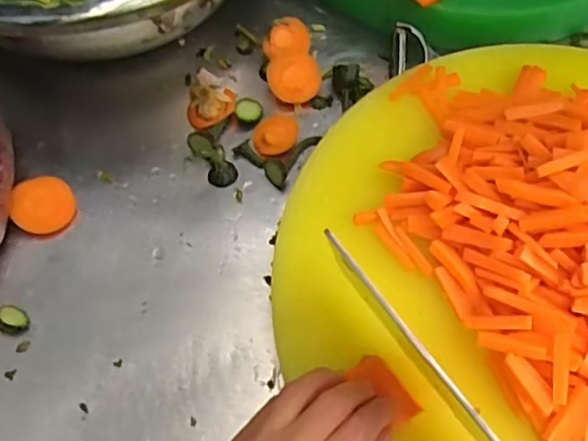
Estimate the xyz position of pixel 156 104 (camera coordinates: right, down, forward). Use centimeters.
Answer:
(-11.0, -9.3, 46.8)

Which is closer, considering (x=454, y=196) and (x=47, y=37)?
(x=454, y=196)

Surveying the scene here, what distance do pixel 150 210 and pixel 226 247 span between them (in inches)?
2.55

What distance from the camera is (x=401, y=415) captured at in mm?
333

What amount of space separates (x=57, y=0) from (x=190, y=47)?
0.139 metres

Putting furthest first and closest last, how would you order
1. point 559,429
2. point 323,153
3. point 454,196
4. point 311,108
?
point 311,108
point 323,153
point 454,196
point 559,429

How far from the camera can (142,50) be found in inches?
18.34

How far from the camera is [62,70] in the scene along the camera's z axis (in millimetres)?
472

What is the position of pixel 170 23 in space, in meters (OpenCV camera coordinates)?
(-0.097, -0.155, 0.461)

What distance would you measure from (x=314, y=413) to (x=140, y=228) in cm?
20.2

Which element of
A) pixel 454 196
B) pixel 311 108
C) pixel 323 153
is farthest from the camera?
pixel 311 108

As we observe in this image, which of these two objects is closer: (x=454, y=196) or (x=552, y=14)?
(x=454, y=196)

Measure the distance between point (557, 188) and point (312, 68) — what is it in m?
0.218

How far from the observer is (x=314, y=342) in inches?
14.15

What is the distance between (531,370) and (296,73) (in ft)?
0.925

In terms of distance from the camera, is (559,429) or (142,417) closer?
(559,429)

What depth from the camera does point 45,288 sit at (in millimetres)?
410

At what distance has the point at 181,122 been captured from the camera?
1.518ft

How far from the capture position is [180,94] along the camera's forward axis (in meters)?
0.472

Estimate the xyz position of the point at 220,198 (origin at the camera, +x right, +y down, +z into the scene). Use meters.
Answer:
(-0.055, -0.016, 0.437)

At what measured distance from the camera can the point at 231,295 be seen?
1.341 feet

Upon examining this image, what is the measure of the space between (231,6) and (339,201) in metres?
0.220

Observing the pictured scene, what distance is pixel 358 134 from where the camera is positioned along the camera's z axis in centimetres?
42.1
